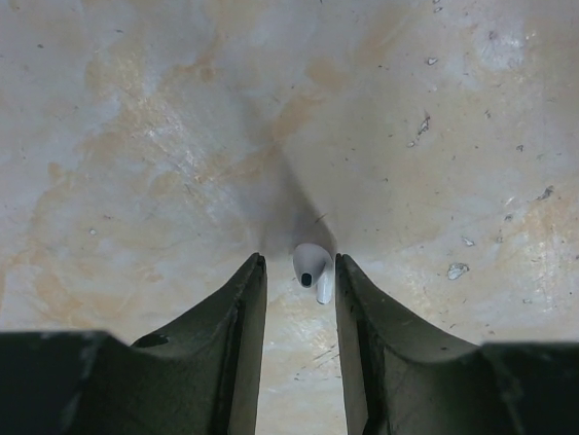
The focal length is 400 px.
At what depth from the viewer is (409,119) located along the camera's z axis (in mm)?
123

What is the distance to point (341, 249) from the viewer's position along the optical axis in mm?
154

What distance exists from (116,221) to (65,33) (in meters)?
0.064

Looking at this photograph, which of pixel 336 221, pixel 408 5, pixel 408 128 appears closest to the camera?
pixel 408 5

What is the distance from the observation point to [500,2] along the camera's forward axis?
0.341ft

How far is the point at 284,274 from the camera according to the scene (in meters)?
0.161

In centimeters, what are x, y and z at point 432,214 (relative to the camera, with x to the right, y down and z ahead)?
(5.2, -0.1, 14.4)

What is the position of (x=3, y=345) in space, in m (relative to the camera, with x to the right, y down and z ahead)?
(-0.024, 0.011, 0.035)

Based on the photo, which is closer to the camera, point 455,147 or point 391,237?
point 455,147

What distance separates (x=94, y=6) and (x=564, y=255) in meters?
0.182

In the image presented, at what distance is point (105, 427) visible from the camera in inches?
1.41

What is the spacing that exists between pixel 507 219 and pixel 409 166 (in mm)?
45

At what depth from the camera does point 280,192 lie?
0.457 feet

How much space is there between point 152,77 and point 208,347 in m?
0.083

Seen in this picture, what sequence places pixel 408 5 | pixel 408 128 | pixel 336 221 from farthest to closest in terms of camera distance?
pixel 336 221 → pixel 408 128 → pixel 408 5

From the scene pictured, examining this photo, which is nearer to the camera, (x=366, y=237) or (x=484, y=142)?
(x=484, y=142)

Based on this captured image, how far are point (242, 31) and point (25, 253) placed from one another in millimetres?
120

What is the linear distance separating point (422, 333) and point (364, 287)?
32 millimetres

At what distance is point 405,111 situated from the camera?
122mm

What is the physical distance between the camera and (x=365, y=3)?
0.105 m

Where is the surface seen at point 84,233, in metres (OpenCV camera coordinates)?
(-0.076, 0.006, 0.151)

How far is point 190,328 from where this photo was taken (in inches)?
3.27
